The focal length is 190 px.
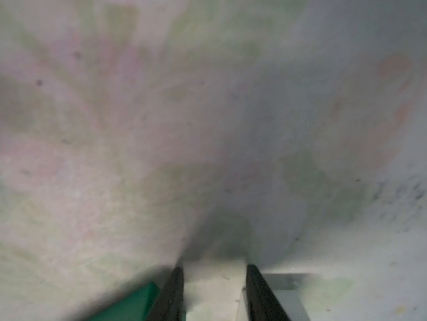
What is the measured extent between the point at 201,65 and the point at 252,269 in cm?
8.5

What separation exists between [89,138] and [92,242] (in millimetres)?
47

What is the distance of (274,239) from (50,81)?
4.33 inches

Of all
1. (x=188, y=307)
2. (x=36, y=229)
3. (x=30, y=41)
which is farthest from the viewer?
(x=188, y=307)

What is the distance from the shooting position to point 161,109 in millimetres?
69

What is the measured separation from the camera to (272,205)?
0.086 metres

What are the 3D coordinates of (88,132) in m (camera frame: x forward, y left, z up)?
(0.069, 0.047, 0.010)

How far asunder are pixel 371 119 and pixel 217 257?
0.088 metres

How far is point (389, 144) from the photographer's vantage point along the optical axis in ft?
0.267

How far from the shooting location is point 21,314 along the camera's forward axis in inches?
3.72

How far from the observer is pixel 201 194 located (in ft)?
0.266

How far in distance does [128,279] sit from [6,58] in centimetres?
9.7

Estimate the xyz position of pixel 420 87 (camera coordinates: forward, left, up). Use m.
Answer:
(0.075, -0.081, 0.027)

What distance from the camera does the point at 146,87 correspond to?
0.066m

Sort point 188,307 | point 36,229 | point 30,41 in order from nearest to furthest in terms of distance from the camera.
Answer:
point 30,41 → point 36,229 → point 188,307

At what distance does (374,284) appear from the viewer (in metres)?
0.110

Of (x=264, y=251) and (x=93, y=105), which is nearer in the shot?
(x=93, y=105)

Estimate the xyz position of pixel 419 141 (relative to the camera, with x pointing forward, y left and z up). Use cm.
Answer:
(8.2, -8.9, 0.8)

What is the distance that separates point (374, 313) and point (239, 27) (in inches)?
6.77

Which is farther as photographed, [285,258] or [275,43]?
[285,258]

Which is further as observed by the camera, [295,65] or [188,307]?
[188,307]

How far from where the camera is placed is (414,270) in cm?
10.9

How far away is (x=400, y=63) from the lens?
0.071 metres
